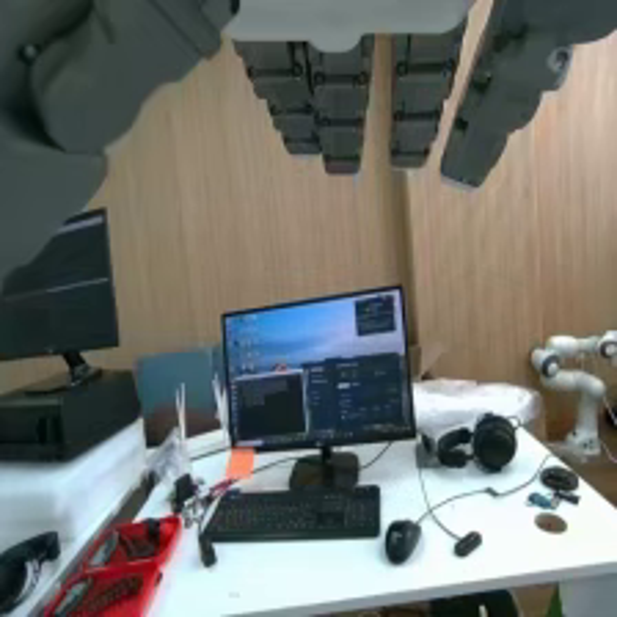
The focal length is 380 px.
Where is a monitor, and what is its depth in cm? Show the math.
Pixel: (320, 370)
Edge pixels: (230, 402), (408, 380)
Size in the image = sqrt((408 - 230)**2 + (402 - 380)**2) = 179 px
Physical size ~ 52.6 cm
Distance = focal length * physical size / size in the image = 380 * 52.6 / 179 = 111.7 cm
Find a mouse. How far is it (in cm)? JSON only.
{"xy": [403, 541], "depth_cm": 78.8}
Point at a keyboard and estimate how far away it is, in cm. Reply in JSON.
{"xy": [293, 513], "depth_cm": 95.7}
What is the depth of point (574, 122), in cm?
250.9
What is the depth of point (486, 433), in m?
1.01
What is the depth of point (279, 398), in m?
1.12
